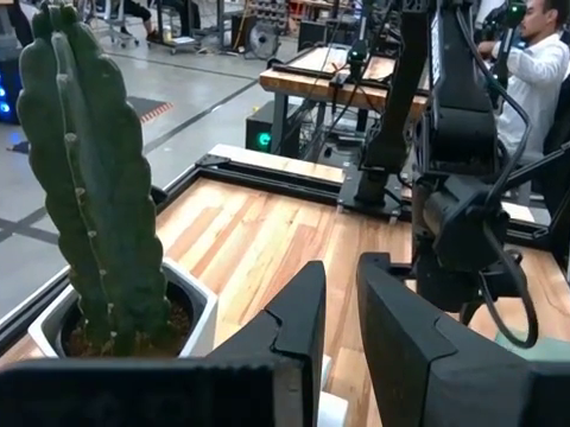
Range to the spot at pixel 412,80? Tell me briefly.
I'd say 58.8 centimetres.
Range to the spot at pixel 248,67? Tell me briefly.
I'd say 555.0 centimetres.
Range to the spot at pixel 271,52? Tell me briefly.
I'd say 586.9 centimetres.
Range to the spot at pixel 445,284? Tell me briefly.
I'd say 37.4 centimetres.
Range to the spot at pixel 169,121? Tell me briefly.
I'd say 356.7 centimetres.
Range to the spot at pixel 473,72? Tell me briefly.
I'd say 39.4 centimetres.
Not the pixel distance, the real one: how far is the spot at pixel 169,121 from the spot at pixel 473,72? Tell me briefly.
I'd say 347.6 centimetres.
Using depth, how far is the spot at pixel 271,52 from the spot at pixel 82,295? Tell me briefly.
Estimated: 611.1 centimetres.
